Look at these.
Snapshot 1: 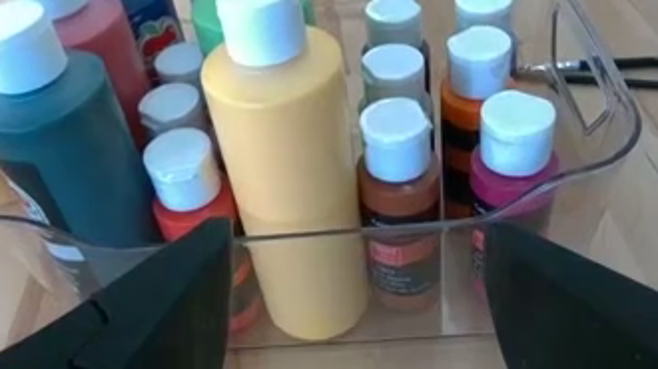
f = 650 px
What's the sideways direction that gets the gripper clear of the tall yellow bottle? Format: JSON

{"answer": "right"}

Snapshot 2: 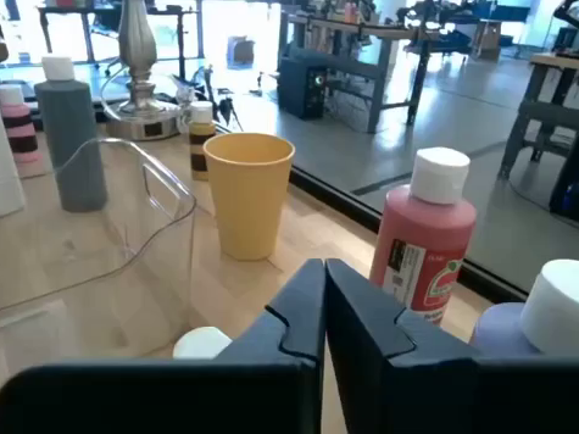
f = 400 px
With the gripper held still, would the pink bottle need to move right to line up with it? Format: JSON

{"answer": false}

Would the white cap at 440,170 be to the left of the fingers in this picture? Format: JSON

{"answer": false}

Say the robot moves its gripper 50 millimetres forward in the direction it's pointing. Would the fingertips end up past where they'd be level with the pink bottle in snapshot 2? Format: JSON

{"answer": false}

